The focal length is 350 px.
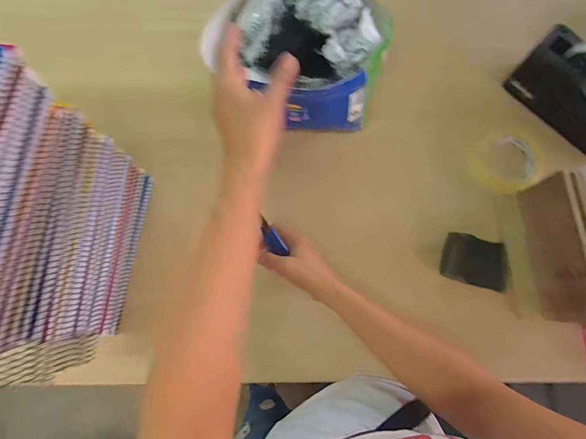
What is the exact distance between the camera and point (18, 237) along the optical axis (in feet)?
1.102

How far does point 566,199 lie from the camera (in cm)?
43.7

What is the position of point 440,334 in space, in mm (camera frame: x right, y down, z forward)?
(249, 193, 567)

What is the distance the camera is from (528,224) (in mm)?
506

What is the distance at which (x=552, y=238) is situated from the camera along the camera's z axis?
46.6 cm

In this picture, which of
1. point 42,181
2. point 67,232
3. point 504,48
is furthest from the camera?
point 504,48

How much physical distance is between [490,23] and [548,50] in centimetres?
13.8

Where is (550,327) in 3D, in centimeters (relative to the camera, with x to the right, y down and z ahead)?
(38.7, 16.2, 49.8)

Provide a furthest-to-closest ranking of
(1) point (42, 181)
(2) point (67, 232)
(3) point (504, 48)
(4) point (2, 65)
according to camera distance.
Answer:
(3) point (504, 48) → (2) point (67, 232) → (1) point (42, 181) → (4) point (2, 65)

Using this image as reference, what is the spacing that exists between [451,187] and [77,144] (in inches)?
20.75

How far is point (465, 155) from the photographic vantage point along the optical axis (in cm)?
54.6

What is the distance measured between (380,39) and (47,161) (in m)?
0.420

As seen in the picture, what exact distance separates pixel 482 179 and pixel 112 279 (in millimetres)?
582

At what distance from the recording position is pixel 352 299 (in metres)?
0.418

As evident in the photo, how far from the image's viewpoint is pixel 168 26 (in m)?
0.773

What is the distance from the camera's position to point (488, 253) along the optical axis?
50.3 cm

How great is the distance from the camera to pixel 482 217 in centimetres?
53.1

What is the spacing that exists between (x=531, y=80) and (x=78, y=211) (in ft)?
2.329

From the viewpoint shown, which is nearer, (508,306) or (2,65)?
(2,65)

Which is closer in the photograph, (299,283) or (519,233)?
(299,283)

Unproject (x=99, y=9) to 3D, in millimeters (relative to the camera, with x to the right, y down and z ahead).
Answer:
(-390, -427, 731)

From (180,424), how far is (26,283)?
0.230 metres
